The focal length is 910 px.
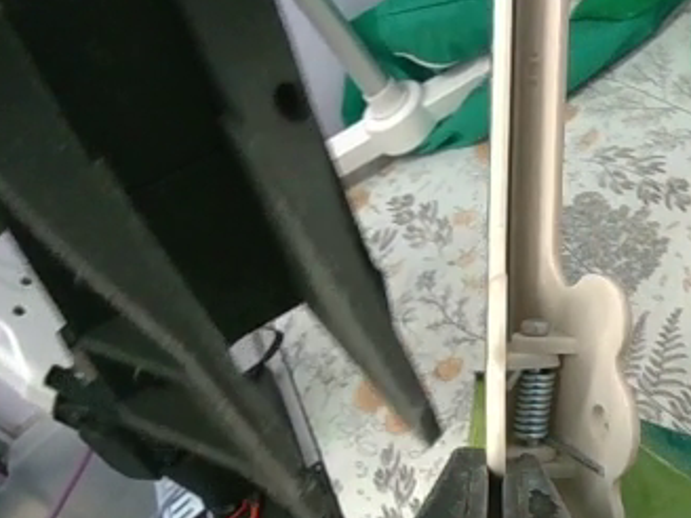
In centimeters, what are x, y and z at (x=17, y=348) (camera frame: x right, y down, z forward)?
(-16.8, 4.9, 50.9)

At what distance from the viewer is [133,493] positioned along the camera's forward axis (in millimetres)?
694

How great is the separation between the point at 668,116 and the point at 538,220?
1.536 feet

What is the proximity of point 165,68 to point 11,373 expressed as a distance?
0.330 meters

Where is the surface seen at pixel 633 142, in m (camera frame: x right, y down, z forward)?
(0.189, -0.077, 0.586)

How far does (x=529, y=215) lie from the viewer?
15.5cm

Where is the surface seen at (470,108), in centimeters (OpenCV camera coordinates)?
(9.8, -11.4, 70.7)

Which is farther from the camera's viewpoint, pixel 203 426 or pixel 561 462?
pixel 203 426

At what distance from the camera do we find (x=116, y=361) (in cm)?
23.4

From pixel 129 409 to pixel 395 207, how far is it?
1.659ft

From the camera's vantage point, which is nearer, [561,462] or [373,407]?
[561,462]

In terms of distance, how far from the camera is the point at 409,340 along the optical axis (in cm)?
60.2

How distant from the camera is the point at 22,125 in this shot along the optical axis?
0.661 ft

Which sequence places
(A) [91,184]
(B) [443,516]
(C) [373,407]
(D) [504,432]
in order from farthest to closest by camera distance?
(C) [373,407], (A) [91,184], (D) [504,432], (B) [443,516]

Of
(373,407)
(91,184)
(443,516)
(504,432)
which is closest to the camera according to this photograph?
(443,516)

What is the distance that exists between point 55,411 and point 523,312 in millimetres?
412

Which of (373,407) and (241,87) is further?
(373,407)

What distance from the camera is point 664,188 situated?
537 mm

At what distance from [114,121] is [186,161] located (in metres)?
0.019

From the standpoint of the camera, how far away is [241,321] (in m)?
0.253

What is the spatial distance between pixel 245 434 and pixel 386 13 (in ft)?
1.900

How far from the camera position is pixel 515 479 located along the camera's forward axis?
121 mm

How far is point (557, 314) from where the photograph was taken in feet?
0.508
